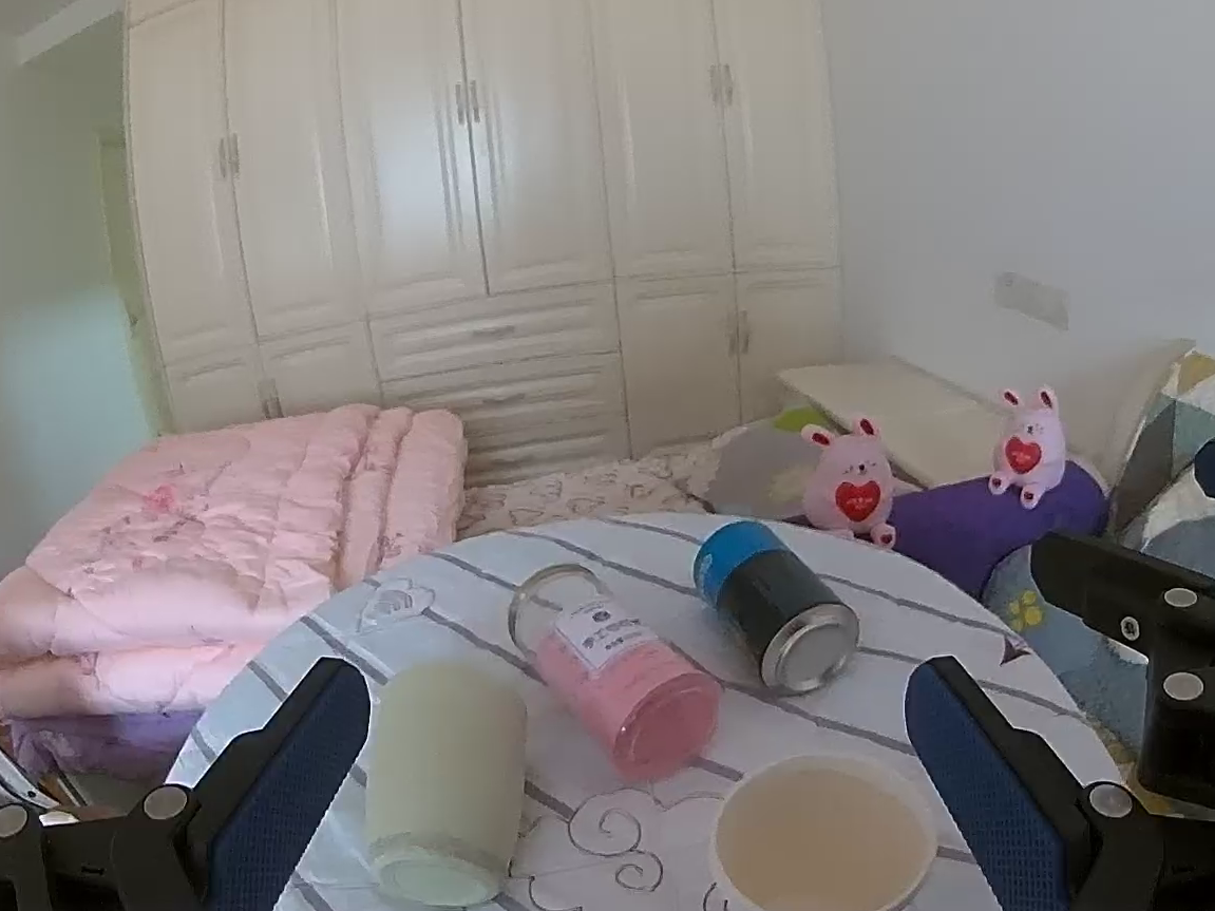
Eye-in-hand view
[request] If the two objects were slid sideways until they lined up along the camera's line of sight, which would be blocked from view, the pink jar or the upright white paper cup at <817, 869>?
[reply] the pink jar
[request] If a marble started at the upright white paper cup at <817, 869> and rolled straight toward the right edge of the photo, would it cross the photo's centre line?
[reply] no
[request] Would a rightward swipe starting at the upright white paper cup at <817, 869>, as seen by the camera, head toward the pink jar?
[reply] no
